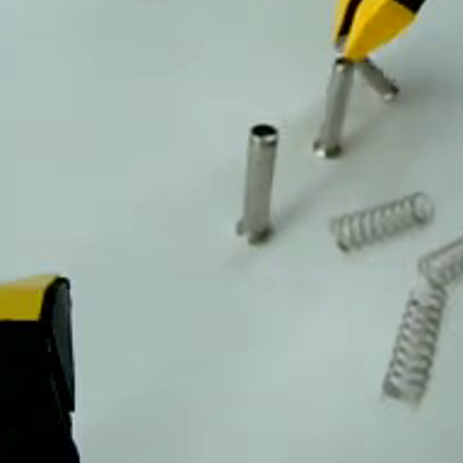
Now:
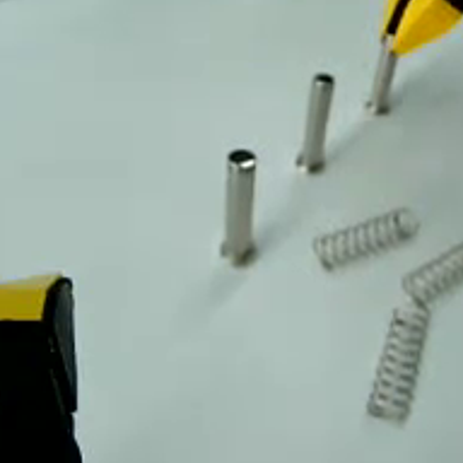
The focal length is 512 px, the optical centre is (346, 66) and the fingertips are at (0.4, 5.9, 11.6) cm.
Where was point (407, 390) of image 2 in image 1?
[423, 370]
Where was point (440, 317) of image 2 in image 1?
[456, 298]
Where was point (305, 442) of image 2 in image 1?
[318, 422]
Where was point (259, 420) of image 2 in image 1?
[272, 399]
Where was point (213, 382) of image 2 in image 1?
[226, 360]
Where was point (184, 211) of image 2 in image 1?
[200, 190]
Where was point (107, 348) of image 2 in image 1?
[116, 327]
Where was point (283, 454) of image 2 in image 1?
[296, 434]
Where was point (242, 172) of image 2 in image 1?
[264, 146]
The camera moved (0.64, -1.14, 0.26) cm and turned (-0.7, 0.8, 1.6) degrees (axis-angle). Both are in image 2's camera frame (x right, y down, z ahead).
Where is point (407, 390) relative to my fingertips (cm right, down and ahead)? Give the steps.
In image 1: (423, 370)
Lens distortion: too large to triangulate
Estimated depth ≈ 17.1 cm
Right of the camera ≈ 2.4 cm
Down from the camera ≈ 12.7 cm
From the fingertips = (right, down, depth) − fingertips = (2.4, 12.7, 17.1) − (0.4, 5.9, 11.6) = (2.0, 6.8, 5.5) cm
Between the fingers? no
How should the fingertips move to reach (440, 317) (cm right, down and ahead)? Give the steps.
In image 1: (456, 298)
Lens distortion: too large to triangulate
Estimated depth ≈ 20.8 cm
Right of the camera ≈ 4.2 cm
Down from the camera ≈ 11.3 cm
From the fingertips = (right, down, depth) − fingertips = (4.2, 11.3, 20.8) − (0.4, 5.9, 11.6) = (3.8, 5.4, 9.2) cm
Between the fingers? no
